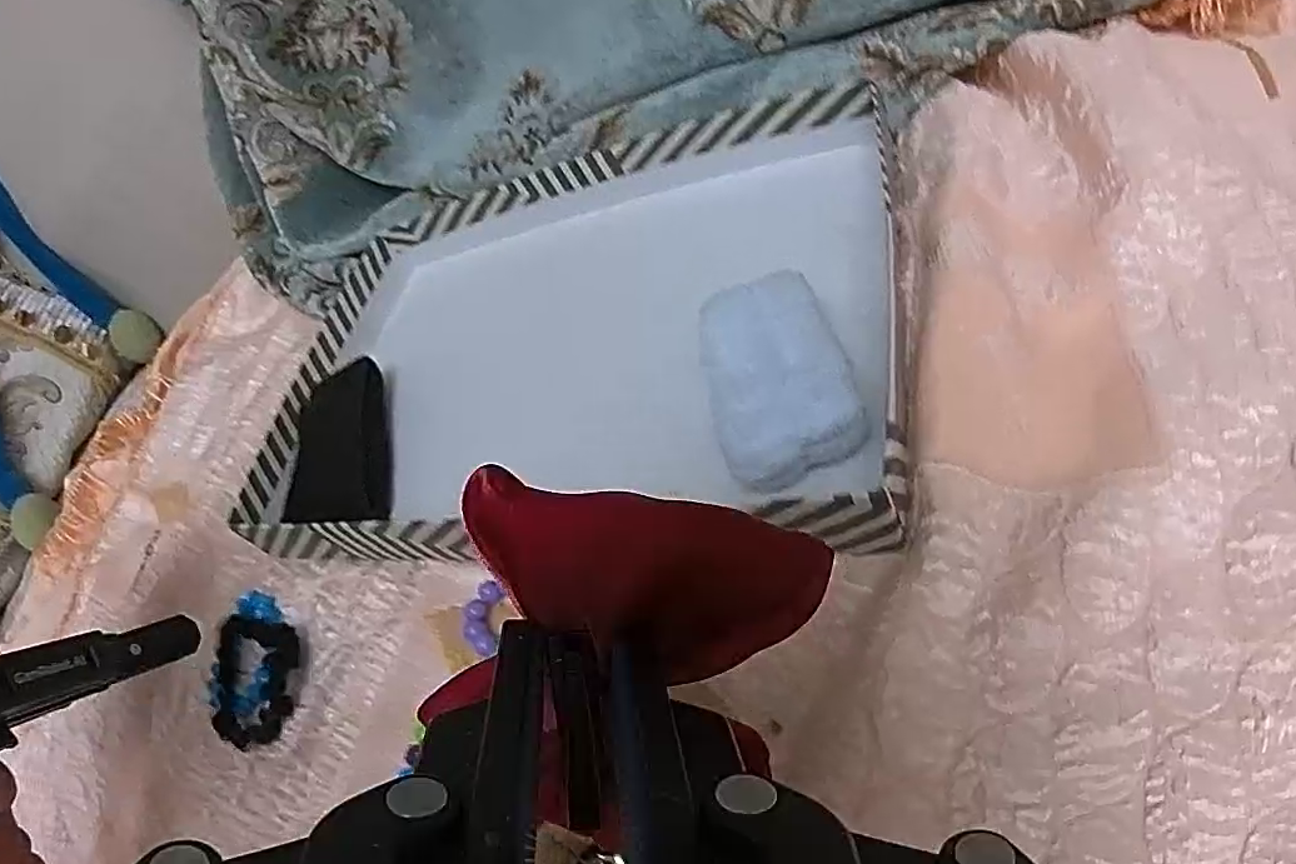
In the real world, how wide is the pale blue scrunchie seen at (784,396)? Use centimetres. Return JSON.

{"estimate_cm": 5.0}

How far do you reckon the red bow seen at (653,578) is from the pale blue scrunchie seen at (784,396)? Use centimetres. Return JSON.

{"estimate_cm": 13.5}

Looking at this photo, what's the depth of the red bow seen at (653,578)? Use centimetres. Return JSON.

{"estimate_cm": 12.6}

